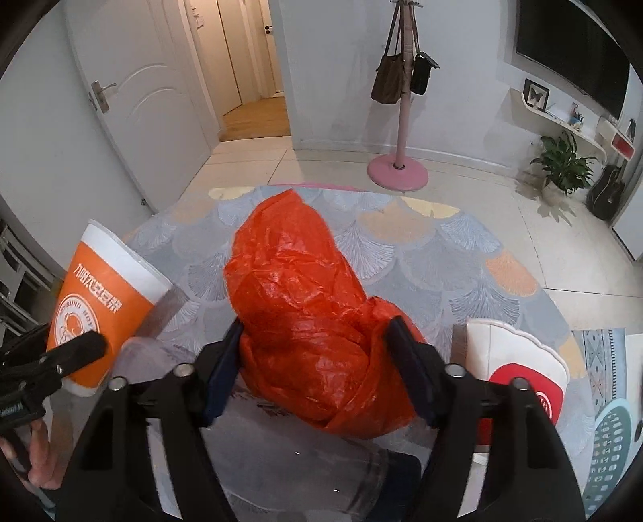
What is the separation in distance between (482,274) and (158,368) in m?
0.205

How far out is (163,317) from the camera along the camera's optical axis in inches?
6.30

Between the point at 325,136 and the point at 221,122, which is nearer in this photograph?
the point at 325,136

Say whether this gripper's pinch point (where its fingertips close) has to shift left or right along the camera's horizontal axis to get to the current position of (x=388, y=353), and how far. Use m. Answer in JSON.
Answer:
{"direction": "right", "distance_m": 0.028}

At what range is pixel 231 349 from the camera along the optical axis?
8.9 centimetres

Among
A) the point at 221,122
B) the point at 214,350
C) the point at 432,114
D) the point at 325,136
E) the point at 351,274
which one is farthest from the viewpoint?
the point at 221,122

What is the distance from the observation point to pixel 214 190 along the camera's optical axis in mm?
233

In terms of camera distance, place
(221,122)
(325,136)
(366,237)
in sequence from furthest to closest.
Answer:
(221,122), (325,136), (366,237)

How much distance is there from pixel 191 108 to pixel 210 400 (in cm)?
203.0

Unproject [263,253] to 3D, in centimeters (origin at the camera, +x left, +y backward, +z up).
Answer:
(2.7, -11.4, 0.4)

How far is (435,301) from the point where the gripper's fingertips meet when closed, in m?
0.075

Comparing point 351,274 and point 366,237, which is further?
point 366,237

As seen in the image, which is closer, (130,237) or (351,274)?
(351,274)

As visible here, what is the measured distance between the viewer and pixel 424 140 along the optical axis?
4.353 ft

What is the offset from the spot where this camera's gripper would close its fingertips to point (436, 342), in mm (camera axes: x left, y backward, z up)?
(-68, -3, -13)

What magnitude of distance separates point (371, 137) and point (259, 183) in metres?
0.757

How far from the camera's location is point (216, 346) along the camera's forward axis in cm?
8.8

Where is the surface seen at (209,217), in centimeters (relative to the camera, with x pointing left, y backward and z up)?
(10.5, -21.3, 4.1)

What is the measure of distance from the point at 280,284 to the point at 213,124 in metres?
2.224

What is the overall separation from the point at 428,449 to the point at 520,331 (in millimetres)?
86

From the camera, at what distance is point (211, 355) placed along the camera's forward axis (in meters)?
0.082

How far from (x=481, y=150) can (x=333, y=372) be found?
1.725m

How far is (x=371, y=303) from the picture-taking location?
11.4 cm

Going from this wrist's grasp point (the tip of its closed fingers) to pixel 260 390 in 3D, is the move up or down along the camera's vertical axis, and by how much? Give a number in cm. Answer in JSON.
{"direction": "down", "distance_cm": 1.9}

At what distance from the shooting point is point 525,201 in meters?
1.158

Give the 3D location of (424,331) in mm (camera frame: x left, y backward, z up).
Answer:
(-63, -138, -43)

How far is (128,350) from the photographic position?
9.5cm
